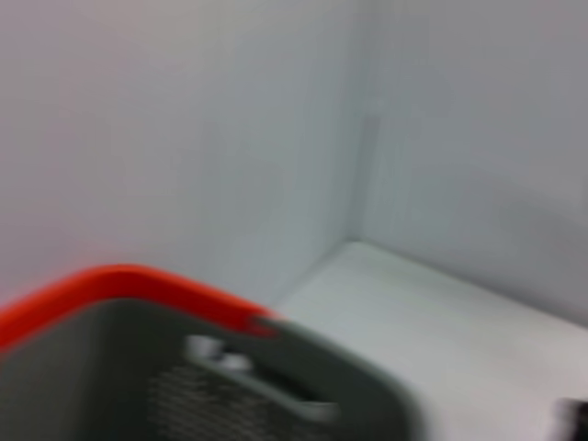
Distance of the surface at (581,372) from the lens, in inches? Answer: 26.4
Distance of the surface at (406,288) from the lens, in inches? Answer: 30.7
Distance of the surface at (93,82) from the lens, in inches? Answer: 14.5
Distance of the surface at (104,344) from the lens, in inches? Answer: 16.5
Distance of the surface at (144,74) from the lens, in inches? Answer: 16.0
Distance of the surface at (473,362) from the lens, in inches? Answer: 26.0
